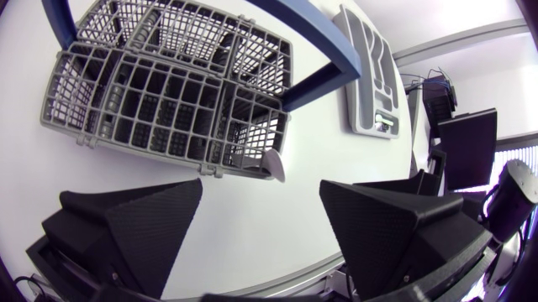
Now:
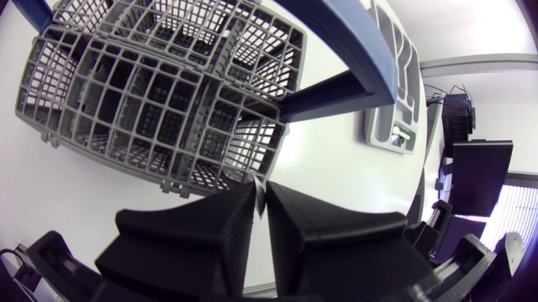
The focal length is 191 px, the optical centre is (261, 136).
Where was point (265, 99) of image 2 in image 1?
[270, 95]
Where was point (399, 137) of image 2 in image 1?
[383, 124]
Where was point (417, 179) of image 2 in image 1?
[408, 162]
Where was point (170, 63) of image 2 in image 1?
[196, 72]
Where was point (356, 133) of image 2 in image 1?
[342, 124]
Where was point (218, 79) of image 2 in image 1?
[234, 83]
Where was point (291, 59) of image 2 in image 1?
[282, 64]
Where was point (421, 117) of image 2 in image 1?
[401, 103]
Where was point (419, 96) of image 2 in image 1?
[396, 84]
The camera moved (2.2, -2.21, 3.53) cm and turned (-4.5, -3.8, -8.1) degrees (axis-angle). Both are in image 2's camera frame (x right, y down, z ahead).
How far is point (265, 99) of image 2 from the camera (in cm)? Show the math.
Match in image 1: (270, 95)
Lens distortion: small
Without the rotation = (270, 95) rotated by (4.5, 3.8, 8.1) degrees = (290, 81)
Parallax in x = 290 - 265 = 25 px
Pixels from centre = 290 - 261 = 29 px
Depth = (focal length * move right - pixels from centre * move ahead) / parallax = (191 * 2.2 - 29 * 3.53) / 25 = (420.2 - 102.37) / 25 = 317.83 / 25 = 12.7 cm
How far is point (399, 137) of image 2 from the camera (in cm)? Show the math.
Match in image 1: (383, 124)
Lens distortion: too large to triangulate
Depth: about 43.1 cm
